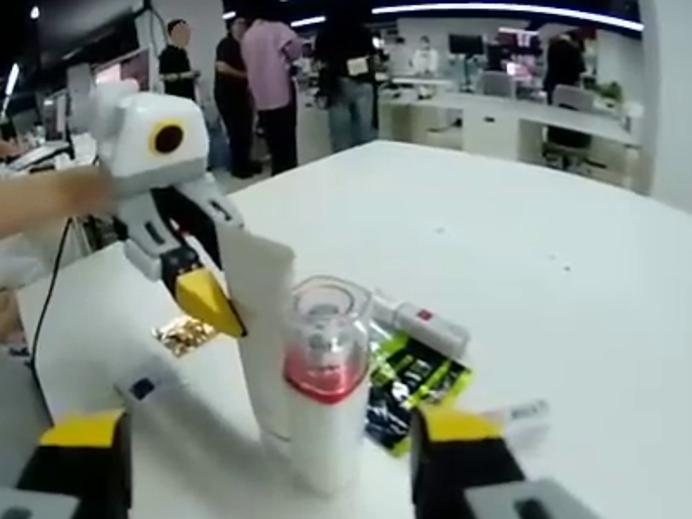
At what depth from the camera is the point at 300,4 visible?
4390 millimetres

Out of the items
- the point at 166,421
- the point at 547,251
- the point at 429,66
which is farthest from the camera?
the point at 429,66

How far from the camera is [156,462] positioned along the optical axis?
0.235 meters

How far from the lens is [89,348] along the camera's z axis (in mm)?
347

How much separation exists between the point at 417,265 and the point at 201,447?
0.359 meters

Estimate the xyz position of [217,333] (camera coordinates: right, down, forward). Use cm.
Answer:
(-14.3, 8.4, 38.6)

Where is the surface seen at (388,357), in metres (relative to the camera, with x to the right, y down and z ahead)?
(0.044, 0.095, 0.348)

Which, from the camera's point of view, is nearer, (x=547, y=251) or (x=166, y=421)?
(x=166, y=421)

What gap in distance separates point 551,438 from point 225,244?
0.990 feet

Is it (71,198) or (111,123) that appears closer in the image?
(111,123)

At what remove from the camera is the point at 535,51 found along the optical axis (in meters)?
3.555

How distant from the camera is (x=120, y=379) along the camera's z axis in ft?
1.022

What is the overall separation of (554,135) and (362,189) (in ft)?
9.183

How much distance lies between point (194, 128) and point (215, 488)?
26.7cm

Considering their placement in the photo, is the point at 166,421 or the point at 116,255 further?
the point at 116,255

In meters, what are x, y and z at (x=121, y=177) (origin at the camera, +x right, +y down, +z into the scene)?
(-0.146, -0.055, 0.204)

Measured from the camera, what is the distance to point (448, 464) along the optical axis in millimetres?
82

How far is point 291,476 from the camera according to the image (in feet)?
0.786

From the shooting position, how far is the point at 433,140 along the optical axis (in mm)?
3561

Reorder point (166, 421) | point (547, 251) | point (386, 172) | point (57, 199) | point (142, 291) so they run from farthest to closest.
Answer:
point (386, 172)
point (547, 251)
point (142, 291)
point (166, 421)
point (57, 199)

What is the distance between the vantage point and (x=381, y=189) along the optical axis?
30.52 inches

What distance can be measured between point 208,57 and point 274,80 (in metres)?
2.604

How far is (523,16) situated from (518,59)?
2.798 feet
